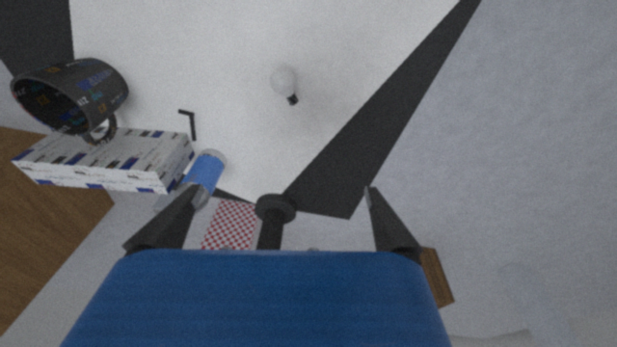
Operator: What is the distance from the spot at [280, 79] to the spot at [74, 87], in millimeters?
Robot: 222 mm
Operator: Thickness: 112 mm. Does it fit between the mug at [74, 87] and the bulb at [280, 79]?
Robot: Yes
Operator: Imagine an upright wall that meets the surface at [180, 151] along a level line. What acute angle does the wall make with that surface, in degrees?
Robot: 0°
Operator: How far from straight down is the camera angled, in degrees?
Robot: 44°
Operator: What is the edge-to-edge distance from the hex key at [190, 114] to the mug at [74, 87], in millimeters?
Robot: 66 mm
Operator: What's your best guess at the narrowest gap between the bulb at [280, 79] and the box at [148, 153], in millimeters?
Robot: 173 mm
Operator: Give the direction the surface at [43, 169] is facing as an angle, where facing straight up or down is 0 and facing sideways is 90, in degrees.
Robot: 0°
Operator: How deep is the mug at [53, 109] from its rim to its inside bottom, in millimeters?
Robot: 77 mm
